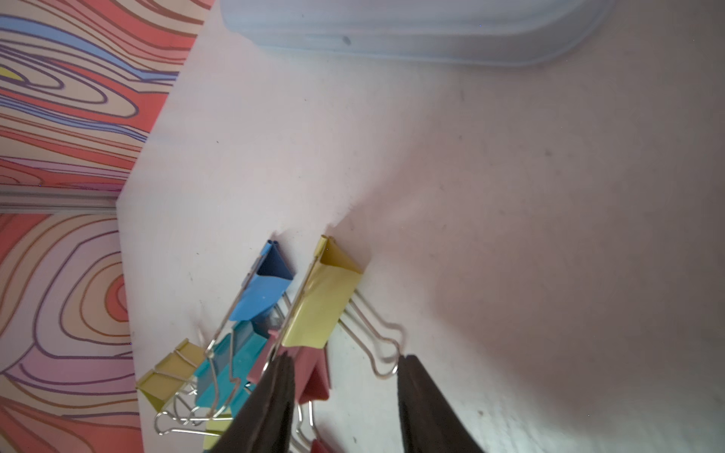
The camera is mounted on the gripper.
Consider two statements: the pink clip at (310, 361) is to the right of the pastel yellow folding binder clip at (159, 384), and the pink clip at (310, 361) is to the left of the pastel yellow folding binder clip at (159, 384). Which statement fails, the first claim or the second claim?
the second claim
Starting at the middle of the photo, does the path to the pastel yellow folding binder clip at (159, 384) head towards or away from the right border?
away from
